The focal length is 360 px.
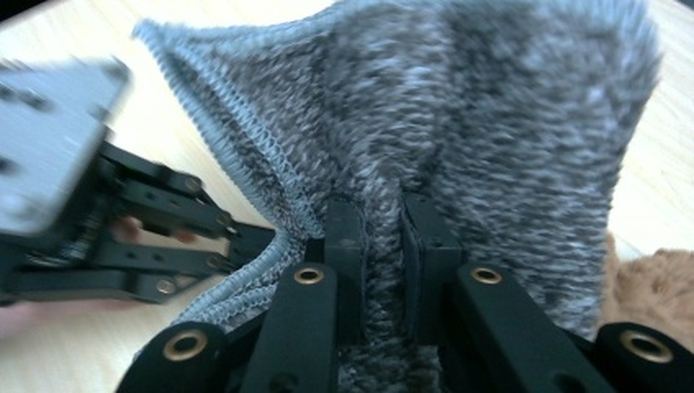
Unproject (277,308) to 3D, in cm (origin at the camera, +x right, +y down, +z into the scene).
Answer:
(-1.2, 1.9, 6.1)

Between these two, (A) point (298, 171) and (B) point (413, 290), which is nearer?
(B) point (413, 290)

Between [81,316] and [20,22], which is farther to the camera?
[20,22]

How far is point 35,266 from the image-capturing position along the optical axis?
0.415ft

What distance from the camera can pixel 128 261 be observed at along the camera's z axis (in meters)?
0.146

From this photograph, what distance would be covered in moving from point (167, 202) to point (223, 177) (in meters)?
0.085

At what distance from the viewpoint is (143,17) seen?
0.312m

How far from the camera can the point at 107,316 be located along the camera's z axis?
0.702 feet

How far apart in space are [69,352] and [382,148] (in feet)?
0.750

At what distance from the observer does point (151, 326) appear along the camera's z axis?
212mm

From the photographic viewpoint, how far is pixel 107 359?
0.205m

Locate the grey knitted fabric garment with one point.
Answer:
[459, 123]

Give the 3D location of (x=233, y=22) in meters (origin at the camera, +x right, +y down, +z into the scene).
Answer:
(-0.099, -0.152, 0.310)

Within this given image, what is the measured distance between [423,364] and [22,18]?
425 mm

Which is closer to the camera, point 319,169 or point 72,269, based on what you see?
point 319,169

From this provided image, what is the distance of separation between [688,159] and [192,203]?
1.104 feet

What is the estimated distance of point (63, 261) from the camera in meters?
0.129

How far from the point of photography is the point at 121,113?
0.271 metres
